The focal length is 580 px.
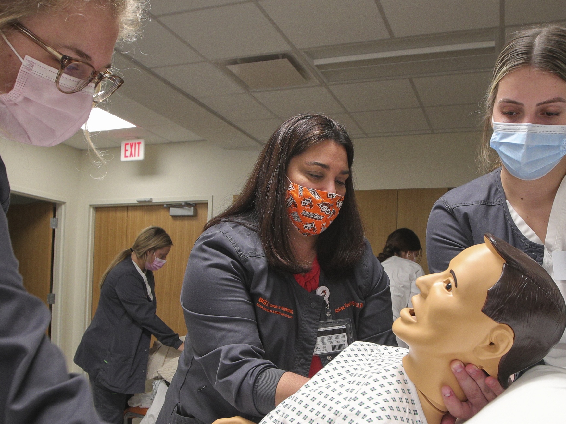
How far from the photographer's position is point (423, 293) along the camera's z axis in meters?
1.15

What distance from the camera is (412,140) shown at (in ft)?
19.7

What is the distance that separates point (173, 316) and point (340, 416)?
5.61m

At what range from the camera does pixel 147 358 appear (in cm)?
431

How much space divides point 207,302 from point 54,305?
581 cm

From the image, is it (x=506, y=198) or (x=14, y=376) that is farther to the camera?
(x=506, y=198)

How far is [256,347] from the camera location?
148 cm

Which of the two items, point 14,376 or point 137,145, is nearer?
point 14,376

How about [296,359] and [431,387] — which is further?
[296,359]

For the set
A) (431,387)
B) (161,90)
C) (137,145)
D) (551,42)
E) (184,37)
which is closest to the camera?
(431,387)

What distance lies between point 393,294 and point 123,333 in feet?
6.93

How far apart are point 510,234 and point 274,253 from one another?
622mm

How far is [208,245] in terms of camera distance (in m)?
1.63

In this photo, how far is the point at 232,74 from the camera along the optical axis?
4607 millimetres

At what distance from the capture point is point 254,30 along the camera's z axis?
3.90m

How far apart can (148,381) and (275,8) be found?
273 cm

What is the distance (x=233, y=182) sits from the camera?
6627mm

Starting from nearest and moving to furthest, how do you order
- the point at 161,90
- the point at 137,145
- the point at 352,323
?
1. the point at 352,323
2. the point at 161,90
3. the point at 137,145

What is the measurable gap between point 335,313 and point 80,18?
111cm

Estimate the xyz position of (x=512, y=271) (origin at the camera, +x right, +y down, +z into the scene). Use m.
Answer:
(0.44, 0.12, 1.08)

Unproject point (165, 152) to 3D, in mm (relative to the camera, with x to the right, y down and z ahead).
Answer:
(-1336, -655, 6933)

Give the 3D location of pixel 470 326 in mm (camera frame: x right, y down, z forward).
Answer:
(360, 222, 1073)

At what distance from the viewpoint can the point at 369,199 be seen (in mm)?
6009
